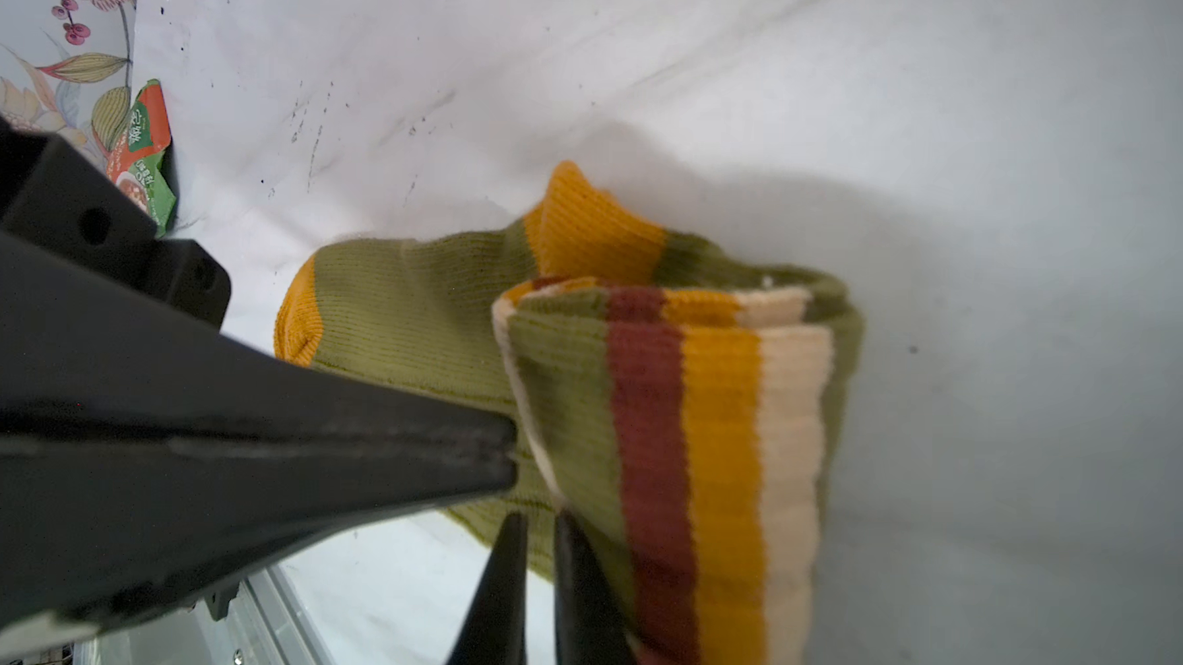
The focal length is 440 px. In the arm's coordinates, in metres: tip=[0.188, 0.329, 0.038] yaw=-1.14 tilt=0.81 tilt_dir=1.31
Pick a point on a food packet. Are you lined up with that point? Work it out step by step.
Food packet: at (136, 161)
Going straight down, the gripper lands at: (592, 495)
Error right in the image ≈ -0.401 m
Error up in the image ≈ 0.147 m
Image right, in the arm's axes = (cos(yaw), sin(yaw)) = (cos(-1.14), sin(-1.14)) = (0.418, -0.909)
Image up, in the arm's axes = (-sin(yaw), cos(yaw)) = (0.909, 0.418)
Move = error right × image right + error up × image up = -0.401 × (0.418, -0.909) + 0.147 × (0.909, 0.418) = (-0.034, 0.426) m
Target = tip + move = (0.188, 0.329) + (-0.034, 0.426) = (0.154, 0.755) m
Distance to move = √((-0.034)² + 0.426²) = 0.427 m
Lined up (within 0.02 m)? 0.427 ≥ 0.02, so no
